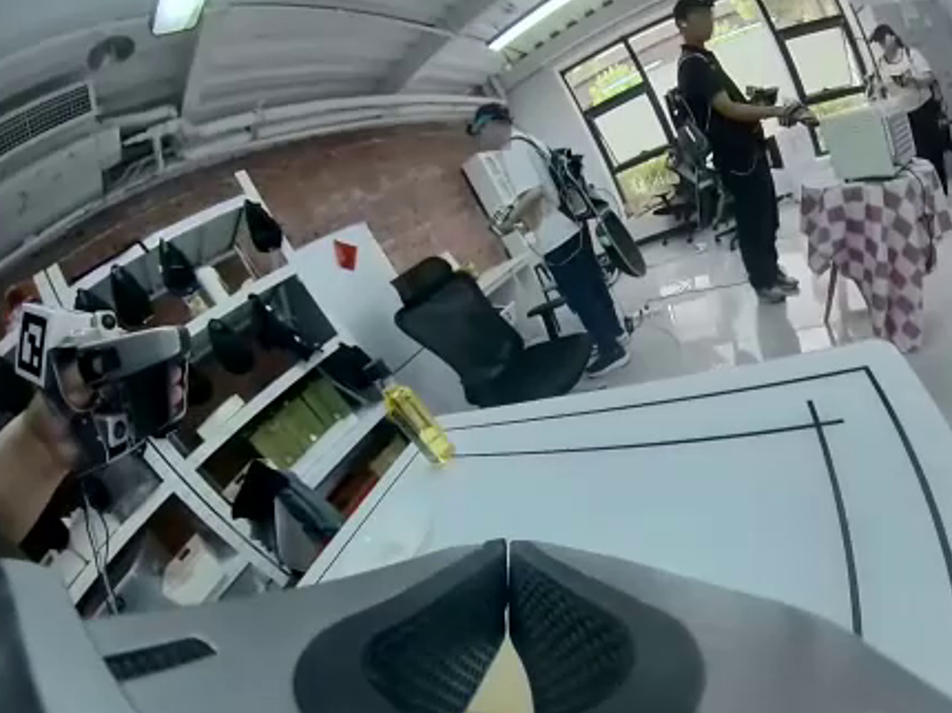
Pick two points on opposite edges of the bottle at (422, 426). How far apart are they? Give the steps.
True size ≈ 16.6 cm
Opposite edges: (387, 387), (449, 456)
Size in pixels = √((449 − 387)² + (456 − 387)²) = 93 px
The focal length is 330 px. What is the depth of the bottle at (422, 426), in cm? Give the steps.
Distance from the camera = focal length × true size / size in pixels = 330 × 16.6 / 93 = 58.9 cm
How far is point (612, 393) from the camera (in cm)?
51.0
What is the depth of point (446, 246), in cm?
341.8
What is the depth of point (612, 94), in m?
3.789
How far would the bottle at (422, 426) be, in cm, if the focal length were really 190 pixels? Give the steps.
Distance from the camera = focal length × true size / size in pixels = 190 × 16.6 / 93 = 33.9 cm
